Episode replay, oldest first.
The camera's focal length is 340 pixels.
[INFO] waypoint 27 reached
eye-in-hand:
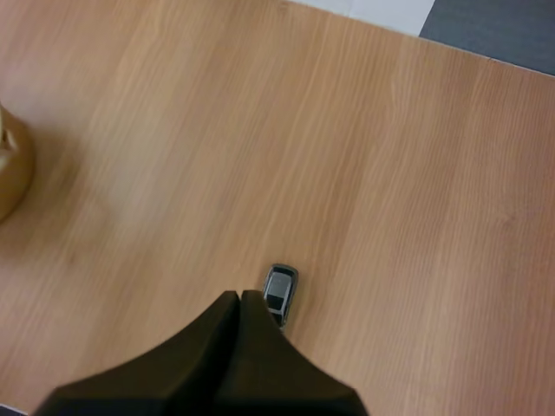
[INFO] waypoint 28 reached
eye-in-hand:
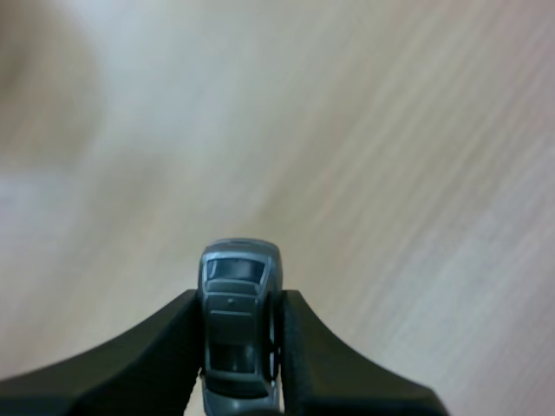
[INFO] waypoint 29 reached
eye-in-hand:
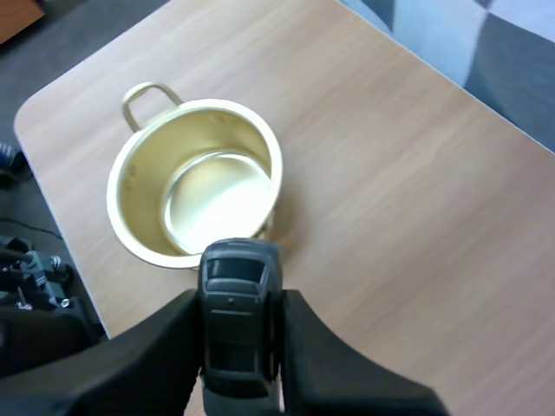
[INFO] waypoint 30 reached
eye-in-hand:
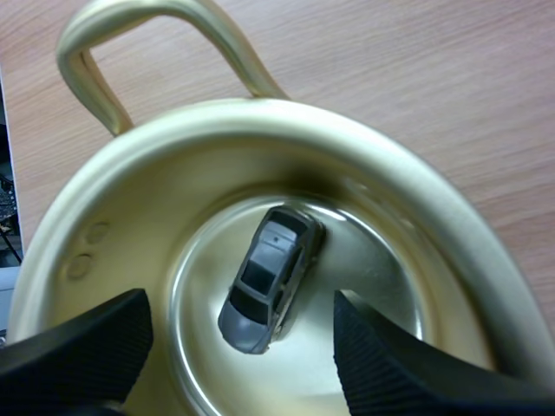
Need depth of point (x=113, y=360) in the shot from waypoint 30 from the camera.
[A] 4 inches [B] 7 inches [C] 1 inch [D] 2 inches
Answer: [A]
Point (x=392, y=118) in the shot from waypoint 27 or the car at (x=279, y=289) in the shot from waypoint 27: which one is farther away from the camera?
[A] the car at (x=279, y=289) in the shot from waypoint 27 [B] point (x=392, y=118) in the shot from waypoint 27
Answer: [B]
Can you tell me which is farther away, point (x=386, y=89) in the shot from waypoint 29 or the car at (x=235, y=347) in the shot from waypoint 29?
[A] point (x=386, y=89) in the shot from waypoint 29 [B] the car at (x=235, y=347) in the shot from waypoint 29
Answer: [A]
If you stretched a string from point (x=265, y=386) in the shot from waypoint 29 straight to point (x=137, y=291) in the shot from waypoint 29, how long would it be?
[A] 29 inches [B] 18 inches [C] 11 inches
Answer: [C]
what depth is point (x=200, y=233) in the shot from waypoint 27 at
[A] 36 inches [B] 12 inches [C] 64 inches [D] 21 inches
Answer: [B]
